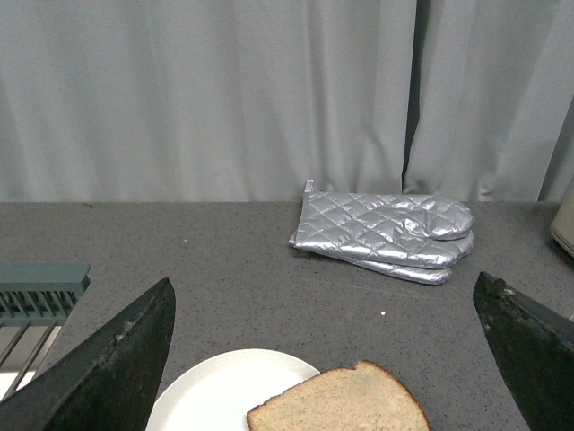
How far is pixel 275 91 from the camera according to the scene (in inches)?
21.32

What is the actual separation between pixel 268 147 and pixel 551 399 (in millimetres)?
548

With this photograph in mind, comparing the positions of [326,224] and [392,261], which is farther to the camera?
[326,224]

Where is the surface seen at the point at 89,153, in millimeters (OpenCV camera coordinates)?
(-329, -113, 592)

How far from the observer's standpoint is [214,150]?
59.4 cm

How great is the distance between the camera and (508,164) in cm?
62.0

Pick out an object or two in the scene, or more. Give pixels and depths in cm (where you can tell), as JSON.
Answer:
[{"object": "grey-green rack", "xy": [36, 291]}, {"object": "plate", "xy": [225, 391], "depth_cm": 34.7}]

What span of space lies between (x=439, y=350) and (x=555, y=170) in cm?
47.0

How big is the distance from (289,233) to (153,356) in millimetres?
483

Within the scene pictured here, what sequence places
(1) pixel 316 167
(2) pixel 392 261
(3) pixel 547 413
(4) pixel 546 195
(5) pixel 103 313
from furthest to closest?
(4) pixel 546 195
(1) pixel 316 167
(2) pixel 392 261
(5) pixel 103 313
(3) pixel 547 413

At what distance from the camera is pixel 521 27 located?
0.51 metres

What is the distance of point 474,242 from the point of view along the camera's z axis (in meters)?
0.56

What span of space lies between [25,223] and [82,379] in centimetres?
64.2

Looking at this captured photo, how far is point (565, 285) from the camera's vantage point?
48.5 centimetres

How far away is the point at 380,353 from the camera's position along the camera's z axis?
0.39 metres

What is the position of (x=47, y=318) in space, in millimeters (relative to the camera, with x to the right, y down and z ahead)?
(-313, 127, 463)

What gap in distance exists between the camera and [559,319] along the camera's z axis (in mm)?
78

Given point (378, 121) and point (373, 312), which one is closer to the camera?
point (373, 312)
